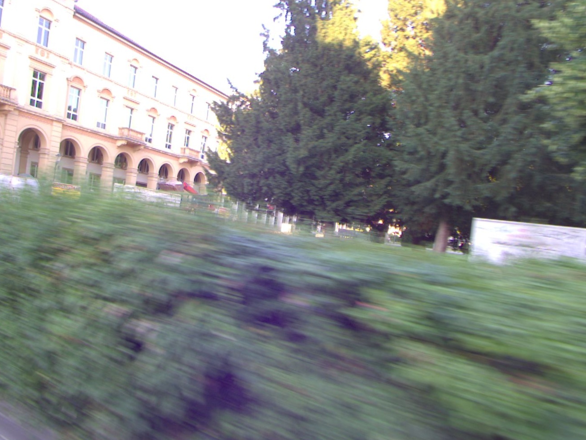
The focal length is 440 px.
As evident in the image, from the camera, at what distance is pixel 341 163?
60.7ft

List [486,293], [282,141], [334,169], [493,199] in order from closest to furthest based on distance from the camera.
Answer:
[486,293]
[493,199]
[334,169]
[282,141]

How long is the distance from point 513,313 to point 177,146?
166 feet

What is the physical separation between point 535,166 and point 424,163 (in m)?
3.39

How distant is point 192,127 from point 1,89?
2380 cm

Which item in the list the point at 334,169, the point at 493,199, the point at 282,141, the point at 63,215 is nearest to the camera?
the point at 63,215

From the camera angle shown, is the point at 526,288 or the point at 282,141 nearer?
the point at 526,288

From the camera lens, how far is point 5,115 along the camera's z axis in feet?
101

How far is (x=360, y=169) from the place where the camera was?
755 inches

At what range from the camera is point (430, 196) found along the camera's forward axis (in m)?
18.3

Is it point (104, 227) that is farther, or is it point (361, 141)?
point (361, 141)

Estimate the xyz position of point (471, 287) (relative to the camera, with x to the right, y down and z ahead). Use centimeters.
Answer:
(95, 35, 251)

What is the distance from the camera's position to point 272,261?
232 centimetres

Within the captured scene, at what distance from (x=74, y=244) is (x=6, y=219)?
1032 mm

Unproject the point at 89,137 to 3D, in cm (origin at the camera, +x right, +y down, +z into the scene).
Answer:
(-1851, -729, 3848)

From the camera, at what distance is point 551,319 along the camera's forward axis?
1.97 meters

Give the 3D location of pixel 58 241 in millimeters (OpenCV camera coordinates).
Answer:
(-1424, 125, 2551)

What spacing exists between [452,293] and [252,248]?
1086 mm

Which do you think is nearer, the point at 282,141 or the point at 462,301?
the point at 462,301

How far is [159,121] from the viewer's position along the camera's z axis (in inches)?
1841

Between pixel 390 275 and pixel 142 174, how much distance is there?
51.1 metres

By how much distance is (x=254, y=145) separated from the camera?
2062 cm

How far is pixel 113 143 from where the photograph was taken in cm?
4108
